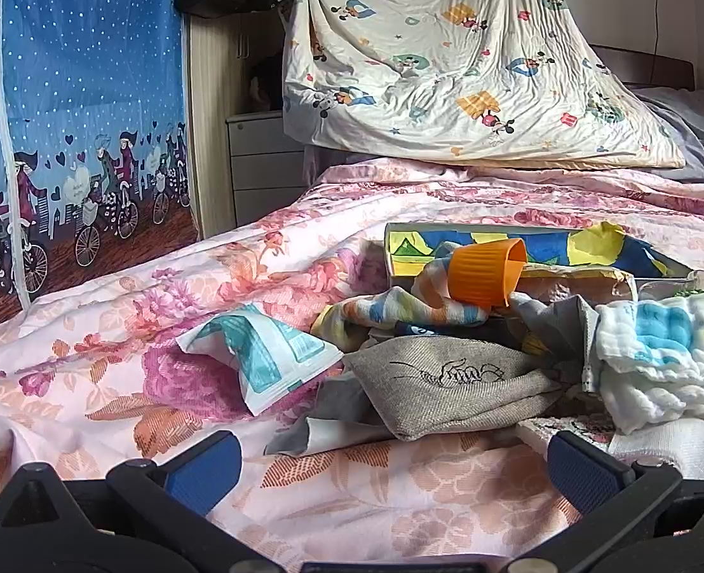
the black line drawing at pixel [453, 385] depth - 259 mm.
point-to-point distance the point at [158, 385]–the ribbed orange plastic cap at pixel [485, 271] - 253 mm.
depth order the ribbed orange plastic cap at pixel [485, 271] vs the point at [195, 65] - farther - The point at [195, 65].
